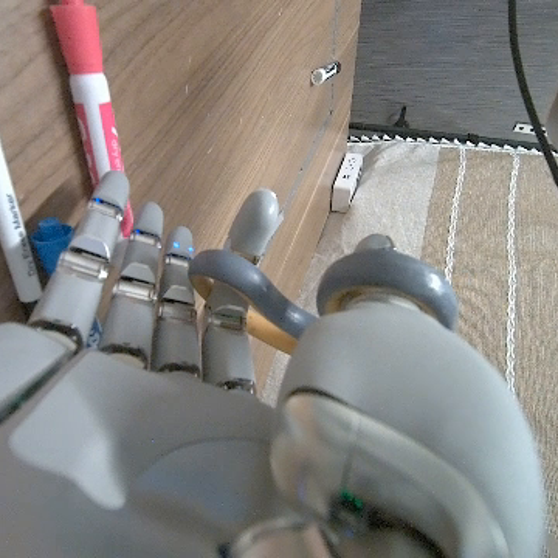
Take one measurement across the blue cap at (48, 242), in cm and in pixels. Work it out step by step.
True size ≈ 1.9 cm
Edges: (39, 258), (60, 222)
Apparent size = √((60 − 39)² + (258 − 222)²) = 42 px
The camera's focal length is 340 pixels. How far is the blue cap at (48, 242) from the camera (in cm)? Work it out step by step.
Depth = focal length × true size / apparent size = 340 × 1.9 / 42 = 15.4 cm
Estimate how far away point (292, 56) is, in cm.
41.8
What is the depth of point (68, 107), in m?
0.167
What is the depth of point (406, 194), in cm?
83.3
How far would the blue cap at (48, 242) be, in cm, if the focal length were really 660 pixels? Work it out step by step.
Depth = focal length × true size / apparent size = 660 × 1.9 / 42 = 29.9 cm
